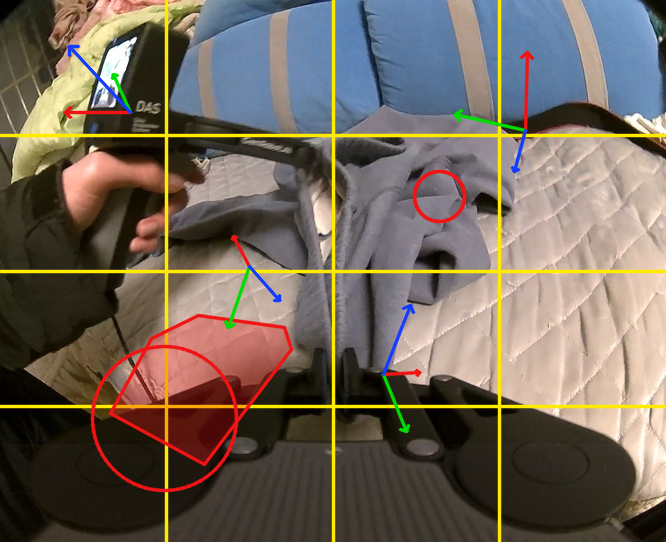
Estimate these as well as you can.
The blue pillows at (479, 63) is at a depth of 14.5 inches.
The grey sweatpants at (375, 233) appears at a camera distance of 8.3 inches.
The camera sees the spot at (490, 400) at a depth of 2.8 inches.
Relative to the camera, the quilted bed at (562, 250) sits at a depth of 8.1 inches.
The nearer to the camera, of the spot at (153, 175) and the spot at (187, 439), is the spot at (187, 439).
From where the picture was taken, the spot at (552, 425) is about 2.1 inches away.
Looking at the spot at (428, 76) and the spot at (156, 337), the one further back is the spot at (428, 76).
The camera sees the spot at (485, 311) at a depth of 7.7 inches.
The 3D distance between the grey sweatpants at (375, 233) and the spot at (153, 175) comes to 6.2 inches.
